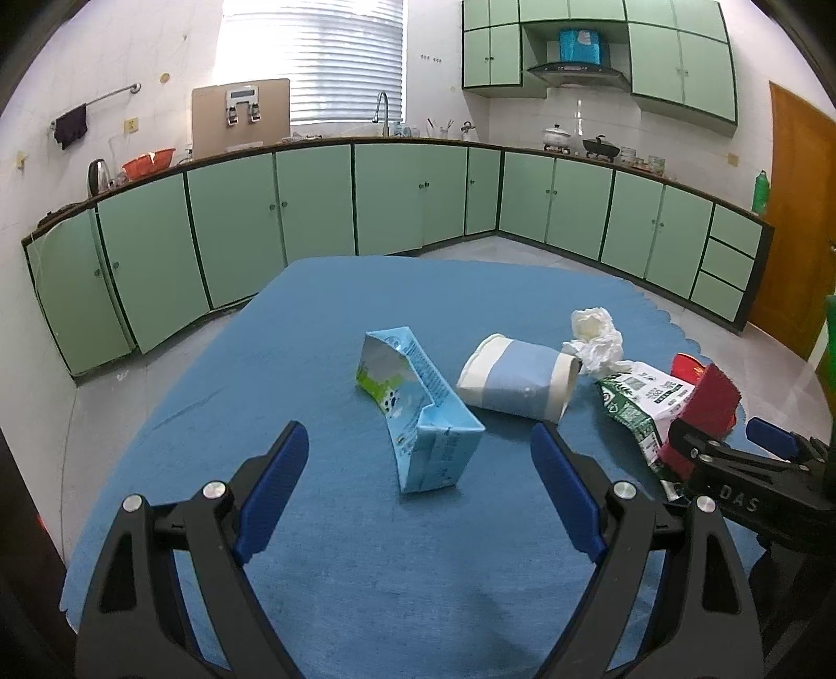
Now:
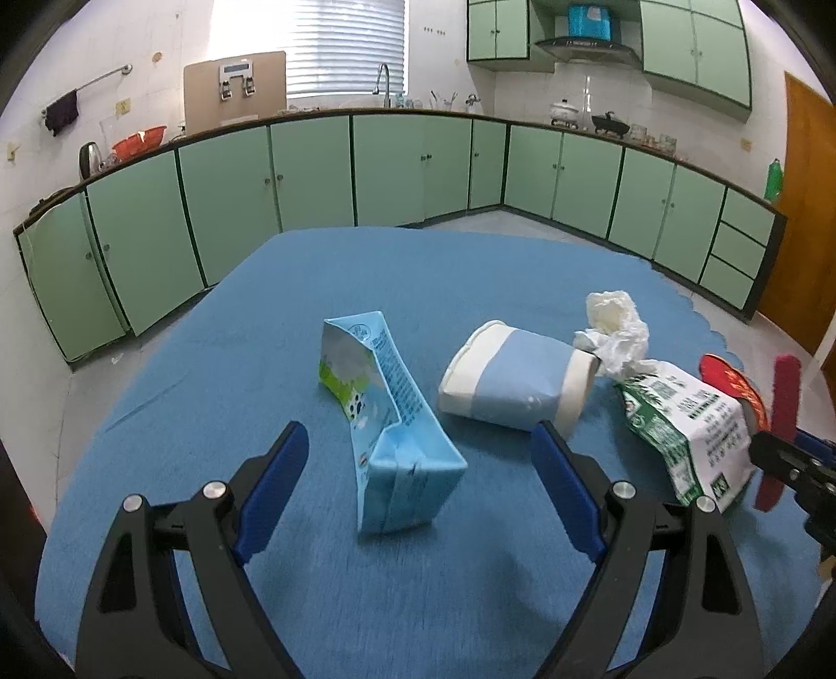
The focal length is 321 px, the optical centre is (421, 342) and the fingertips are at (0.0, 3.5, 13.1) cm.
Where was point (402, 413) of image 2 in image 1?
[433, 398]
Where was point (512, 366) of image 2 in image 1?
[512, 366]
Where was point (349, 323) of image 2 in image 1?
[384, 335]
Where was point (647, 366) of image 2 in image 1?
[622, 366]
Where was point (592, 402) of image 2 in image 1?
[578, 397]
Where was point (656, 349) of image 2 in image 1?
[631, 353]
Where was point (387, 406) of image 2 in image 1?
[421, 395]
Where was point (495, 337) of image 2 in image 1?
[498, 346]
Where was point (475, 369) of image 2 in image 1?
[484, 369]
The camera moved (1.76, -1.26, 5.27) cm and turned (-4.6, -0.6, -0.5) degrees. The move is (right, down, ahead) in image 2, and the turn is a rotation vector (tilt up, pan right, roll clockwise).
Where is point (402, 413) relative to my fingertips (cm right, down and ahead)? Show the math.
Match in image 1: (433, 398)
Lens distortion: small
Corrected for the turn = (433, 398) rotated by (4.6, 0.6, 0.5) degrees = (436, 372)
Shift in y = 372 - 413 = -41 px
Pixels from centre = 372 - 342 = 30 px
Depth = (focal length · move down - pixels from centre · move ahead) / shift = (321 · (-1.26) - 30 · 5.27) / (-41) = (-404.46 - 158.1) / (-41) = -562.56 / (-41) = 13.7 cm
Right of the camera = (x - centre x) · depth / focal length = (402 - 421) · 13.7 / 321 = -0.8 cm
Down from the camera = (y - centre y) · depth / focal length = (413 - 342) · 13.7 / 321 = 3.0 cm
Offset = (right, down, depth) - fingertips = (-0.8, 3.0, 13.7) - (0.0, 3.5, 13.1) = (-0.8, -0.5, 0.6) cm
Between the fingers? maybe
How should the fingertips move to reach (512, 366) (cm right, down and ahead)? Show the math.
Match in image 1: (512, 366)
Lens distortion: small
Corrected for the turn = (512, 366) rotated by (4.6, 0.6, 0.5) degrees = (515, 341)
Shift in y = 341 - 366 = -25 px
Pixels from centre = 341 - 342 = -1 px
Depth = (focal length · move down - pixels from centre · move ahead) / shift = (321 · (-1.26) - (-1) · 5.27) / (-25) = (-404.46 - (-5.27)) / (-25) = -399.19 / (-25) = 16.0 cm
Right of the camera ≈ 4.7 cm
Down from the camera ≈ 1.2 cm
Offset = (right, down, depth) - fingertips = (4.7, 1.2, 16.0) - (0.0, 3.5, 13.1) = (4.7, -2.3, 2.9) cm
Between the fingers? no
